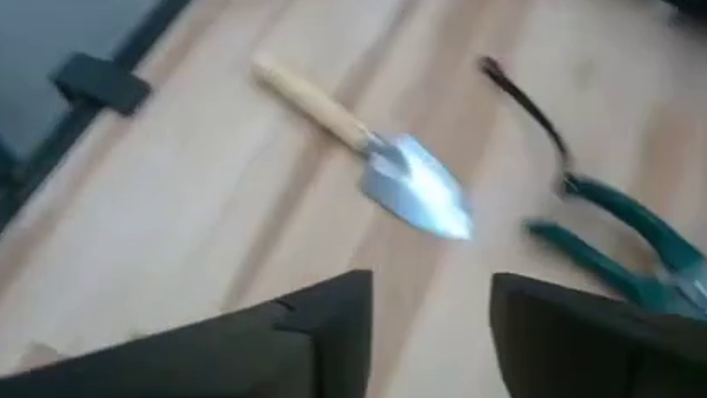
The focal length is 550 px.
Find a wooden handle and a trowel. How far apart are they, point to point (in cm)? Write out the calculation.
Wooden handle: at (301, 91), depth: about 34.6 cm
Trowel: at (409, 182), depth: about 33.1 cm
Difference across the image: about 8.9 cm
Depth difference = 34.6 - 33.1 = 1.5 cm
Total distance = sqrt(difference across the image^2 + depth difference^2) = sqrt(8.9^2 + 1.5^2) = 9.0 cm
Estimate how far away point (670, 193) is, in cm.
34.6
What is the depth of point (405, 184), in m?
0.331
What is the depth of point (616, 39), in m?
0.396
